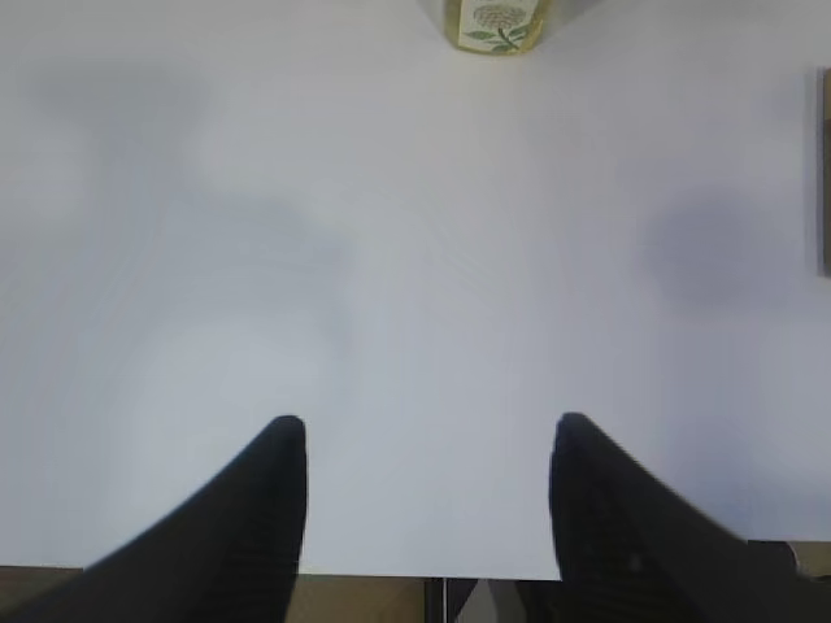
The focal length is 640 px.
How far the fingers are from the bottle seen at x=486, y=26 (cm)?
About 30.7cm
